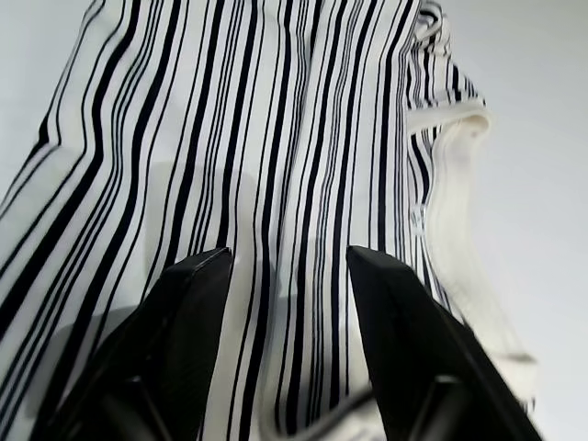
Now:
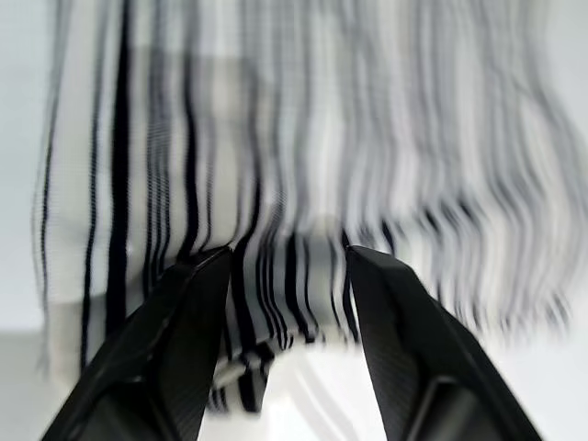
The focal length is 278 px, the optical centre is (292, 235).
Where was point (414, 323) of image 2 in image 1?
on the gripper
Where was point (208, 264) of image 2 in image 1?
on the gripper
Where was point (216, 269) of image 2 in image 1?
on the gripper
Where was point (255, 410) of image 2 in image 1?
out of view
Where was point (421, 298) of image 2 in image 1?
on the gripper
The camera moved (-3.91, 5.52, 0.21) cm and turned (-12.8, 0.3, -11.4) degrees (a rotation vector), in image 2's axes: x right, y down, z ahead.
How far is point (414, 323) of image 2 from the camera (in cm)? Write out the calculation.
In image 1: it moves with the camera, so can't triangulate
Estimated depth ≈ 6.1 cm
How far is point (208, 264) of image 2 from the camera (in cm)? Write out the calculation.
In image 1: it moves with the camera, so can't triangulate
Estimated depth ≈ 7.6 cm
